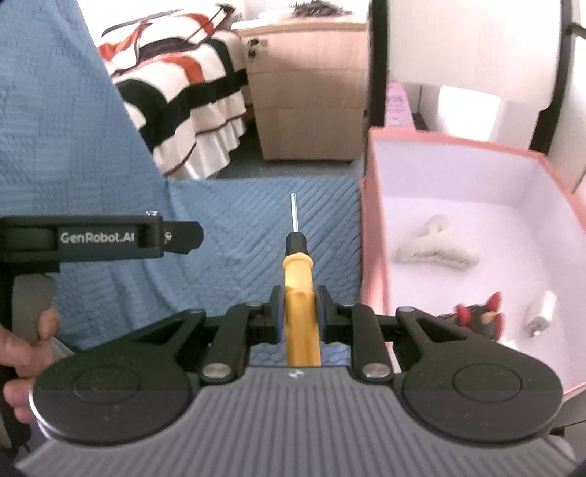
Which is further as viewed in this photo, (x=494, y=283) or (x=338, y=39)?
(x=338, y=39)

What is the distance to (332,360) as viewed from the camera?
25.5 centimetres

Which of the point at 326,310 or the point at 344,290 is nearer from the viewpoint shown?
the point at 326,310

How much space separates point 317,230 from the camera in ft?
1.24

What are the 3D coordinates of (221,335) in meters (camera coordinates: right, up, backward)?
(-0.022, -0.031, -0.071)

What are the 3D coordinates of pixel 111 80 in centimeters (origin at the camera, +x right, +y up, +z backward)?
(-30.7, 24.1, -31.9)

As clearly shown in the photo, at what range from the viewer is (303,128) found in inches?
38.84

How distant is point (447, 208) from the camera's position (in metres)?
0.38

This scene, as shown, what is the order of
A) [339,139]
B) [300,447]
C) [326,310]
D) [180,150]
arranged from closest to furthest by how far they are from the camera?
1. [300,447]
2. [326,310]
3. [180,150]
4. [339,139]

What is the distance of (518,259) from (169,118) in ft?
2.40

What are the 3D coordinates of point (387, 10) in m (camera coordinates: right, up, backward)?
(0.107, 0.259, -0.234)

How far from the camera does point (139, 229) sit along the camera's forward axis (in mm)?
107

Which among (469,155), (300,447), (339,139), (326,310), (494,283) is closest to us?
(300,447)

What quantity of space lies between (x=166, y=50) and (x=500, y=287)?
1023 millimetres

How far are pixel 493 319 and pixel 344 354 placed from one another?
0.15 metres

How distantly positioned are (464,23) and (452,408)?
394 mm

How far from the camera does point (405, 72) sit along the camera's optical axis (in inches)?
11.49

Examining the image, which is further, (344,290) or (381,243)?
(344,290)

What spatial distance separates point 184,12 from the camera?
734 mm

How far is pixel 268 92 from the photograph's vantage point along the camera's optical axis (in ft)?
2.89

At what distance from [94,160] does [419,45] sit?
488 millimetres

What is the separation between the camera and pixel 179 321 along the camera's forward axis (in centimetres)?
7.8

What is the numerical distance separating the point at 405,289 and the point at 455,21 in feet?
1.15
